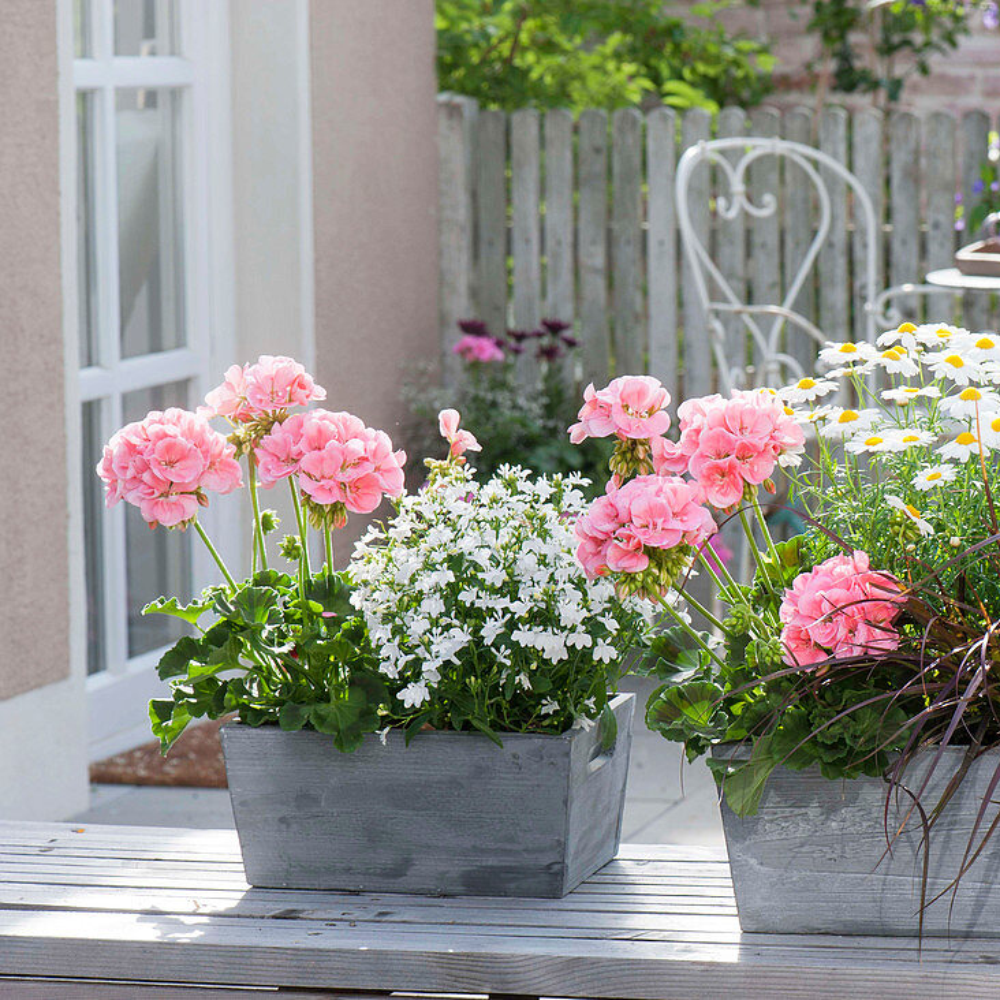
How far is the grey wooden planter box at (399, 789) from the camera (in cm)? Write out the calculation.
Edge pixels: (234, 823), (626, 792)
Real size: about 32.4 cm
Size in pixels = sqrt((626 - 234)^2 + (823 - 792)^2) = 393 px
Focal length: about 4370 px
Distance from the camera = focal length * real size / size in pixels = 4370 * 32.4 / 393 = 360.3 cm
